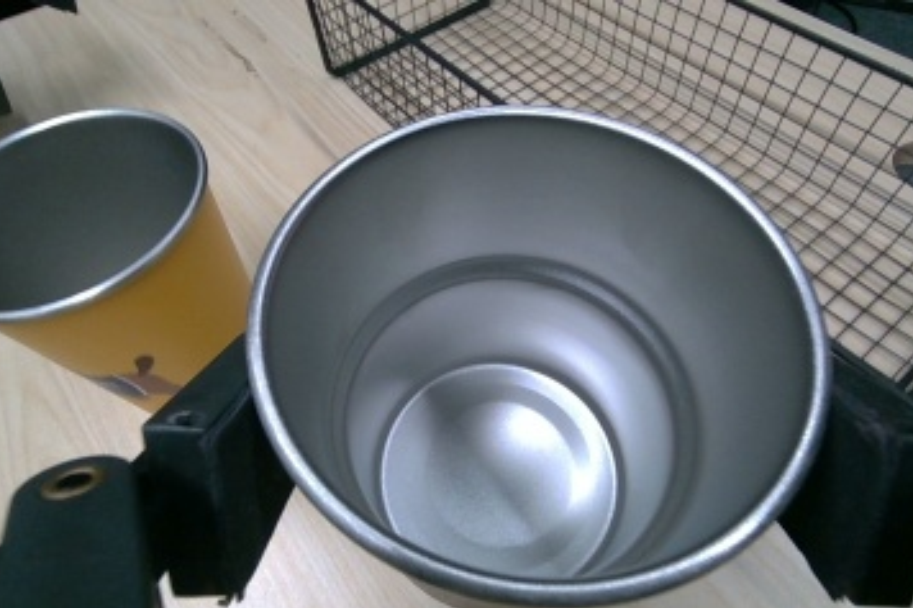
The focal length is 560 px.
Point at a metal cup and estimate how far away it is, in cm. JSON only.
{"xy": [539, 339], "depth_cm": 12.3}
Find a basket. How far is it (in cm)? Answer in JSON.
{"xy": [891, 178], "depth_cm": 30.7}
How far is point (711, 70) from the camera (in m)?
0.366
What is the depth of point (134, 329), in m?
0.166
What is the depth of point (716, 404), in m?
0.088
